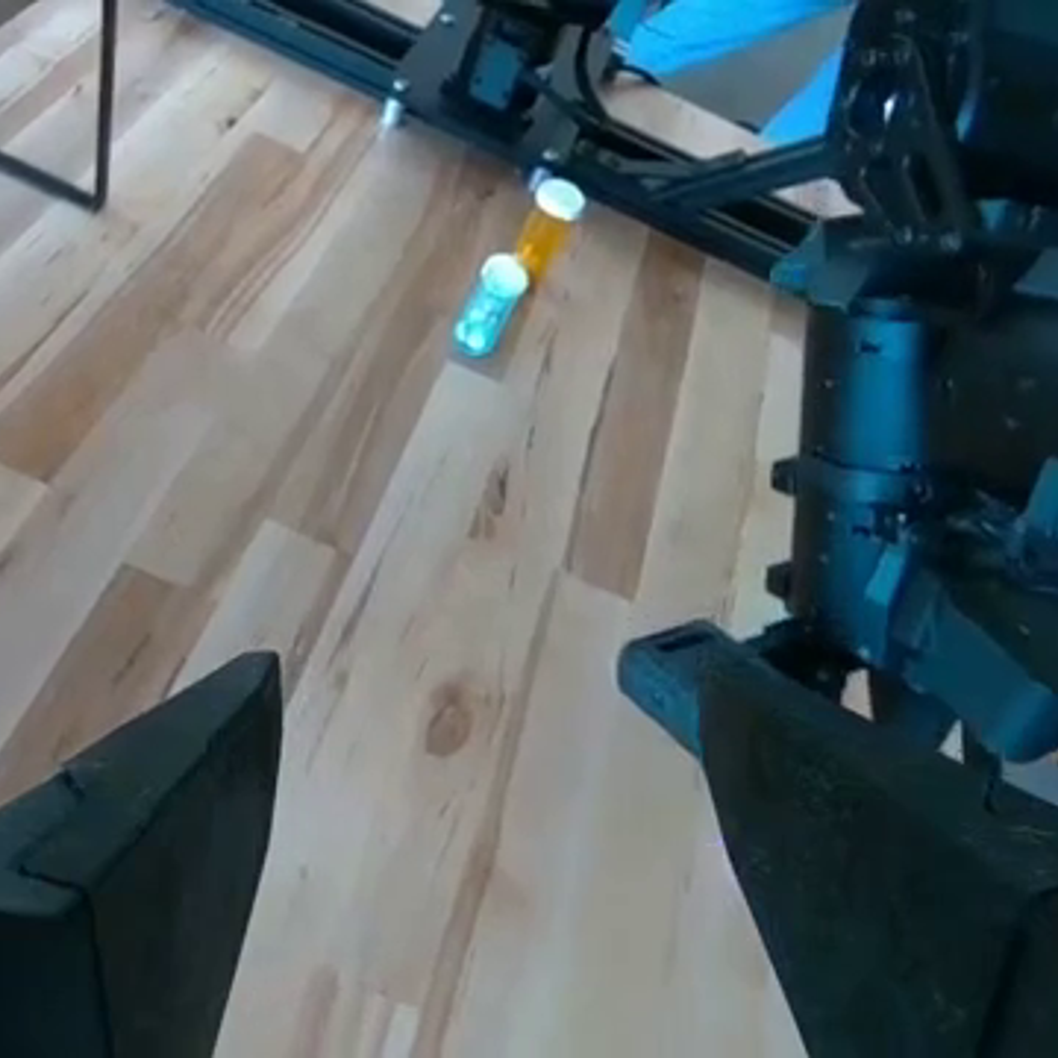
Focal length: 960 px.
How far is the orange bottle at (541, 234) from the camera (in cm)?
52.7
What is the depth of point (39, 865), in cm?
6.0
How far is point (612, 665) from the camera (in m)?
0.443
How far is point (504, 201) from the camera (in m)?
0.615
